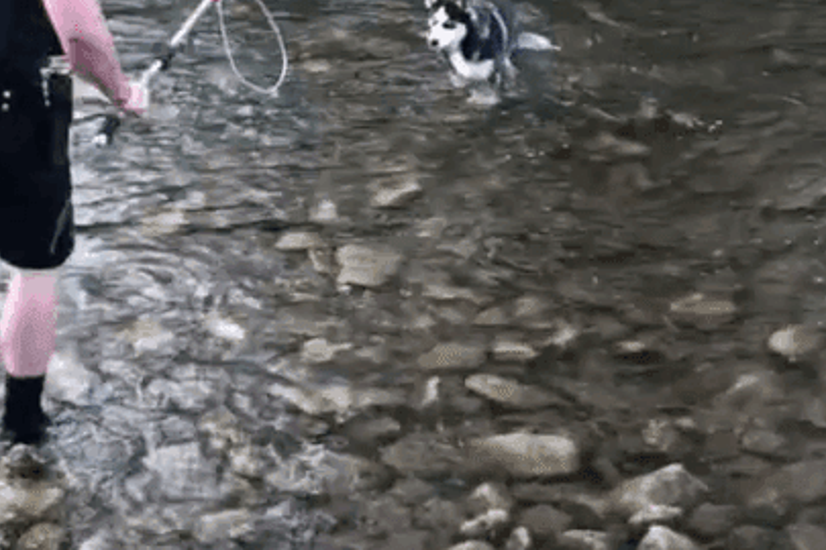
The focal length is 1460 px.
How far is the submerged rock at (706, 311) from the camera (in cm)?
737.9
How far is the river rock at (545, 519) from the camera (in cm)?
565.6
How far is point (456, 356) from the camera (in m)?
6.879
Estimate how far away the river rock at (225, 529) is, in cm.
555.3
